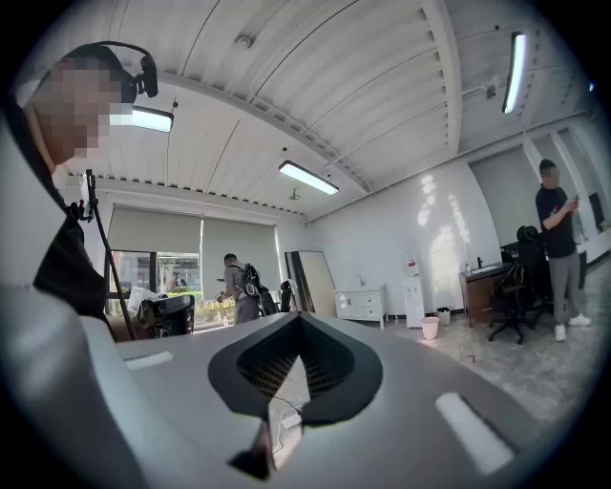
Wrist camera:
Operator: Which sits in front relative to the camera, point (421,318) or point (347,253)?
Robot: point (421,318)
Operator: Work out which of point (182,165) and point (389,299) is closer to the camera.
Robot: point (182,165)
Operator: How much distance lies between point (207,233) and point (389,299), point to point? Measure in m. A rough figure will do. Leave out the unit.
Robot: 4.0
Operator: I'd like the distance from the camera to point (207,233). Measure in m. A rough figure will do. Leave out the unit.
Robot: 2.6
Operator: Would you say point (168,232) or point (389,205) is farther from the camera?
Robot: point (389,205)
